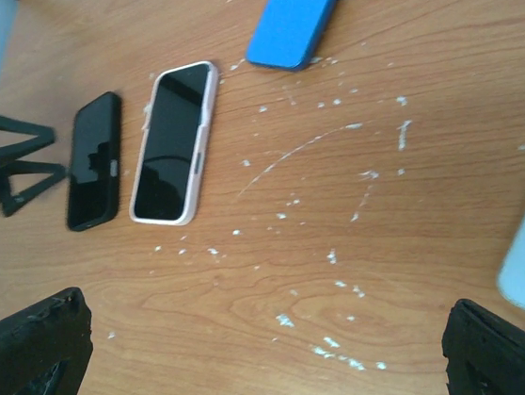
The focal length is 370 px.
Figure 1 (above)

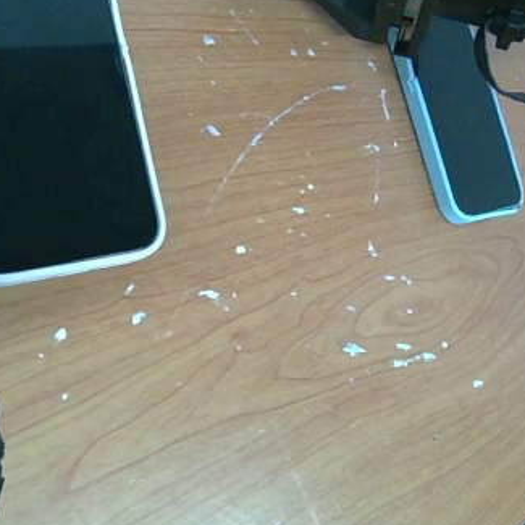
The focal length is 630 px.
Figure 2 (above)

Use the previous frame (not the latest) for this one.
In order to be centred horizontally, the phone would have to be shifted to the right.
